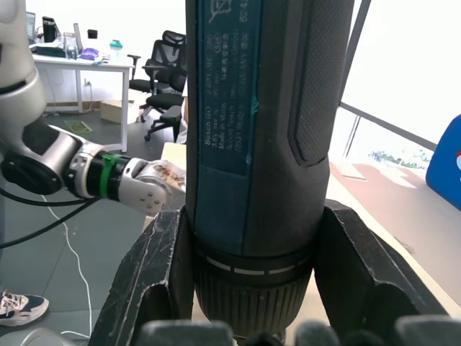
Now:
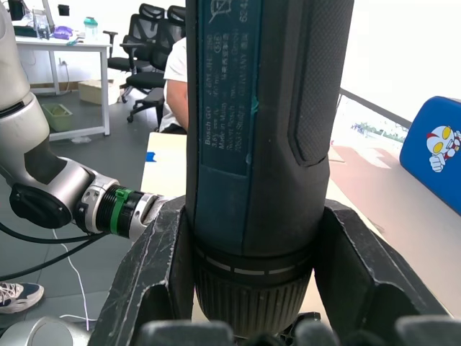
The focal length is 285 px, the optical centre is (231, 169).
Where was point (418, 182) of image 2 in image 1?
[447, 203]
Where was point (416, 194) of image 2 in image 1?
[446, 215]
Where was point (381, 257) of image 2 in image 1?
on the gripper
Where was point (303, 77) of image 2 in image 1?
on the gripper
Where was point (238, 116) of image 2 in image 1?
on the gripper
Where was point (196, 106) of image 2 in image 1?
on the gripper
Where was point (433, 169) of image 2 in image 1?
out of view
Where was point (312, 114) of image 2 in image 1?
on the gripper
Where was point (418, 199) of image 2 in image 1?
[448, 220]
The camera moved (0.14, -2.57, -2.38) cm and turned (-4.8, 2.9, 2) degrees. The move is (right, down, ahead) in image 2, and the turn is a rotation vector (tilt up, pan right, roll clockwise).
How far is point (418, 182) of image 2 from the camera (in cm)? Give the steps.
Same point in image 1: (447, 203)
Lens distortion: small
Without the rotation = (447, 203) rotated by (4.8, -2.9, -2) degrees = (425, 171)
Disparity in y = 171 - 182 = -11 px
Pixels from centre = 171 - 169 = 2 px
Depth = (focal length * move down - pixels from centre * move ahead) / disparity = (285 * (-2.57) - 2 * (-2.38)) / (-11) = (-732.45 - (-4.76)) / (-11) = -727.69 / (-11) = 66.2 cm
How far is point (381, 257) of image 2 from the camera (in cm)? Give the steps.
Same point in image 1: it moves with the camera, so can't triangulate
Estimated depth: about 6.1 cm
